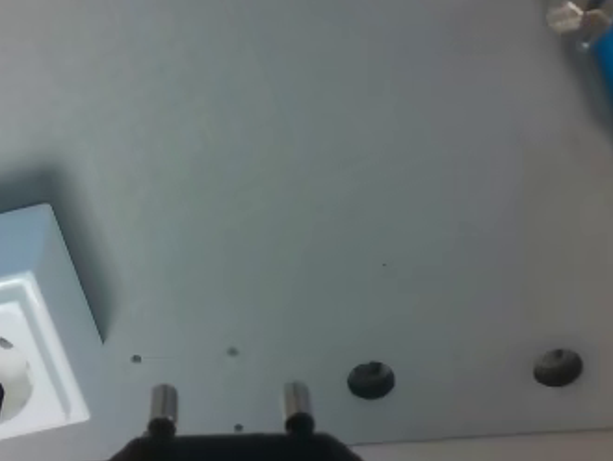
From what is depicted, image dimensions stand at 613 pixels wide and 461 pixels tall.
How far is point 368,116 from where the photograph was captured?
37.9cm

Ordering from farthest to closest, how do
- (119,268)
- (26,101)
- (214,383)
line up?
(214,383), (119,268), (26,101)

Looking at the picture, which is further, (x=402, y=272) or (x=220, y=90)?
(x=402, y=272)

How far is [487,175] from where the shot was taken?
394 mm

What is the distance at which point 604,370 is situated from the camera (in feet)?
1.437

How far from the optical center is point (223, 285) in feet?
1.331

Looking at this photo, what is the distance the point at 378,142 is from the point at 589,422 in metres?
0.151

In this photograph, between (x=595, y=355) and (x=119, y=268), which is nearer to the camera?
(x=119, y=268)

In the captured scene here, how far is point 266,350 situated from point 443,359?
0.067m

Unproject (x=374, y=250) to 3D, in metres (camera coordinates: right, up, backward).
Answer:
(0.024, -0.007, -0.404)

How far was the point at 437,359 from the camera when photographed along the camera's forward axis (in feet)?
1.409

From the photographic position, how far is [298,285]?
16.08 inches

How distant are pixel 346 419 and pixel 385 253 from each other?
7.5 centimetres

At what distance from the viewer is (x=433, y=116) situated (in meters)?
0.381

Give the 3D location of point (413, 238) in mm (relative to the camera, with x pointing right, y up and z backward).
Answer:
(38, -3, -403)

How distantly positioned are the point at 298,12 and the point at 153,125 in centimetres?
6.1

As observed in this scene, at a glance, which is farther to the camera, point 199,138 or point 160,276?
point 160,276

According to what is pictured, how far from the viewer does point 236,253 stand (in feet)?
1.312

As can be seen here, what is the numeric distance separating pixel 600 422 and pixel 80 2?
0.845ft

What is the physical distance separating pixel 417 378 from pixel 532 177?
9.1 centimetres

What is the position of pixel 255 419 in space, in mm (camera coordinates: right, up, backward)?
(-20, -74, -436)

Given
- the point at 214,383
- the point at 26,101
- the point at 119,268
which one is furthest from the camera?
the point at 214,383

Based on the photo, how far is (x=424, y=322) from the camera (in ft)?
1.380
